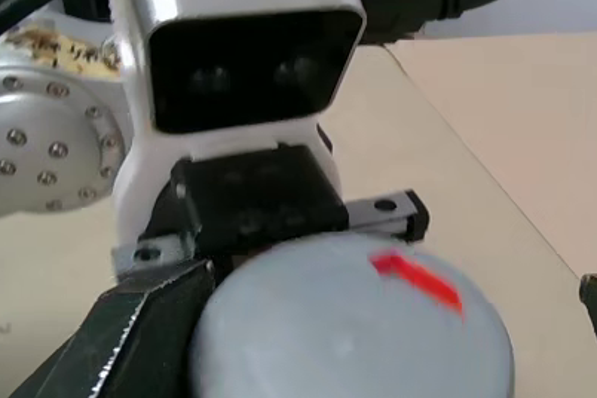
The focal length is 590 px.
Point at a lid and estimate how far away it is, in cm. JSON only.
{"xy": [351, 372], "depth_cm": 8.3}
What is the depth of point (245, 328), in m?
0.087
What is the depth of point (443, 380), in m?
0.083
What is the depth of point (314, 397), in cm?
7.9
